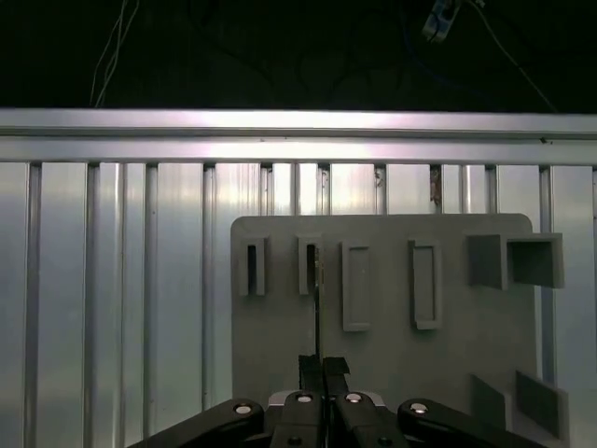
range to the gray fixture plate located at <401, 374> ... 24.7 cm.
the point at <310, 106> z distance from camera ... 109.6 cm.
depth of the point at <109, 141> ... 25.5 cm.
